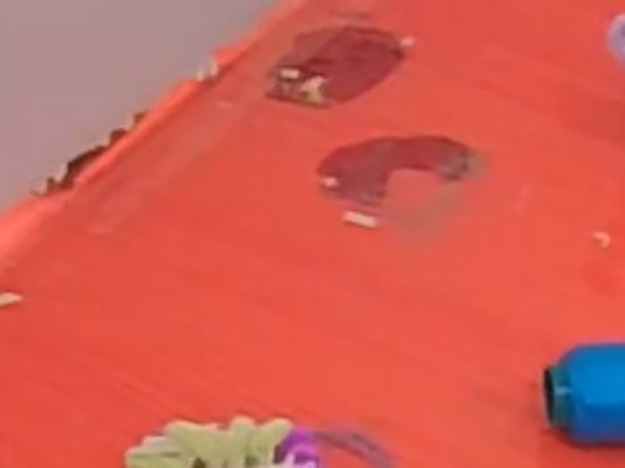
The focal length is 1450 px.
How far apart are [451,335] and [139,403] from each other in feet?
0.33

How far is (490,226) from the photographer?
50.3cm

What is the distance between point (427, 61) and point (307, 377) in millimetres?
175

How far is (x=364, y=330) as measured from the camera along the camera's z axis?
47.0 centimetres

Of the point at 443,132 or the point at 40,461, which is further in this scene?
the point at 443,132

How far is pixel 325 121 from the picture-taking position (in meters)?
0.55

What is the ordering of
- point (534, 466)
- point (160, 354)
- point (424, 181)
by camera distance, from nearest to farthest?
1. point (534, 466)
2. point (160, 354)
3. point (424, 181)

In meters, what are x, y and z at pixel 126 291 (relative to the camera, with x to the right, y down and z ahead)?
(-0.062, 0.019, 0.486)

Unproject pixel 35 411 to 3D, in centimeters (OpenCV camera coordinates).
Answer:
(-8.6, 5.5, 44.7)

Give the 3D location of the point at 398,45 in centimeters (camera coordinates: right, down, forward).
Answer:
(3.4, -7.5, 59.1)

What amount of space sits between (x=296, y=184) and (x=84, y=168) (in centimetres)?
7.7

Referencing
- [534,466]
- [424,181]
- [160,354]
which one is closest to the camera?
[534,466]

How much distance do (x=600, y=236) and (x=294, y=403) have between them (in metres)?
0.12

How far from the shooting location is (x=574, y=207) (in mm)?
507

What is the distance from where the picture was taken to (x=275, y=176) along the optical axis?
52.7cm

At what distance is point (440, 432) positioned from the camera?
0.43 meters

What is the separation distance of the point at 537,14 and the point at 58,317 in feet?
0.80

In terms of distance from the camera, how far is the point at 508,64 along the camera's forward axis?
22.56 inches

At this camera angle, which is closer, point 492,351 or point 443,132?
point 492,351

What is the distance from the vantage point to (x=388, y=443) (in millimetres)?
428

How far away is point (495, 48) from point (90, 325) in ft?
0.69

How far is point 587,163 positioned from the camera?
0.52m

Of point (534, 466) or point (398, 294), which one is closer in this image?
point (534, 466)
